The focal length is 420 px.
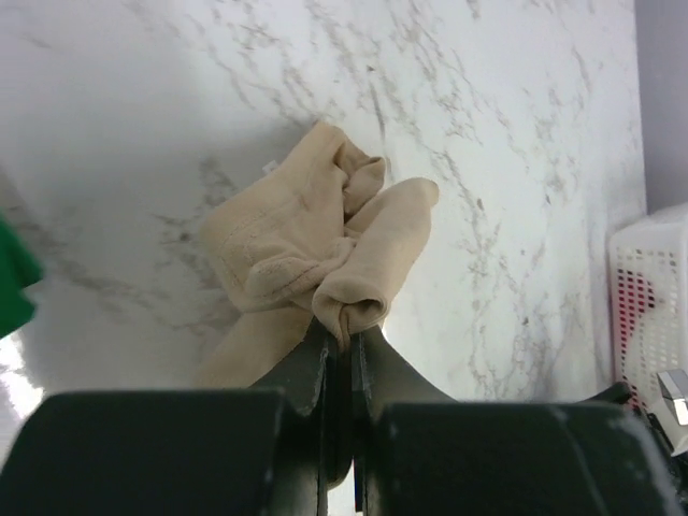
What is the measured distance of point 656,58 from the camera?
655 millimetres

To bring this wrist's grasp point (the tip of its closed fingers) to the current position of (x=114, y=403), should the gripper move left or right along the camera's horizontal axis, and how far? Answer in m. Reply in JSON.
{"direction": "left", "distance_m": 0.017}

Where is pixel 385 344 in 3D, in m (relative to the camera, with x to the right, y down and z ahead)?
(0.009, 0.021, 0.105)

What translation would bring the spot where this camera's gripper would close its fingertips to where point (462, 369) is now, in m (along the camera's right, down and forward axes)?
(0.121, 0.097, 0.296)

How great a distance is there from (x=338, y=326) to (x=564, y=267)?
0.51 meters

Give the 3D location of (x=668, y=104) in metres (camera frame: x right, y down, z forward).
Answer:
(0.507, -0.247, 0.663)

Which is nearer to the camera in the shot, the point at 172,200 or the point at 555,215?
the point at 172,200

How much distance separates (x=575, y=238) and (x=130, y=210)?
527mm

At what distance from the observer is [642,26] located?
0.63 metres

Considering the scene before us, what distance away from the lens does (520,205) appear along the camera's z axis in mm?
482

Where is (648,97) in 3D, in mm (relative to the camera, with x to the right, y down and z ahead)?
(477, -259, 664)

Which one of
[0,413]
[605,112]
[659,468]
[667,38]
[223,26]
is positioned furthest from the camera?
[667,38]

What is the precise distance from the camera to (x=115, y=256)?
0.25 meters

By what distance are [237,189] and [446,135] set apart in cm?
21.8

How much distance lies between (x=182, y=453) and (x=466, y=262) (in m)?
0.42

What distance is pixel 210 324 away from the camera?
0.29 metres

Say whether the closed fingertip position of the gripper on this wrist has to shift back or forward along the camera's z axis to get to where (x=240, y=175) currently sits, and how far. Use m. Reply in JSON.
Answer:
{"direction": "forward", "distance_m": 0.145}

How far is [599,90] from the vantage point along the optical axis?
1.855ft

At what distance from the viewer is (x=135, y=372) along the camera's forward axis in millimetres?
266

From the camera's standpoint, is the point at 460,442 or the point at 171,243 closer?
the point at 460,442

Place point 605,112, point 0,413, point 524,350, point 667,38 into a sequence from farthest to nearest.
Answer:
point 667,38 → point 605,112 → point 524,350 → point 0,413

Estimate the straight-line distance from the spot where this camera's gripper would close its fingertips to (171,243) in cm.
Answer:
17.0

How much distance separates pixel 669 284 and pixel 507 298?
237mm

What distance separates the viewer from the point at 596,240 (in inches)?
23.15

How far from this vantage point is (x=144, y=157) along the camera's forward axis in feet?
0.85

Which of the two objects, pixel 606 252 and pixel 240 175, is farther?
pixel 606 252

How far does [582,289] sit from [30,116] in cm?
61.6
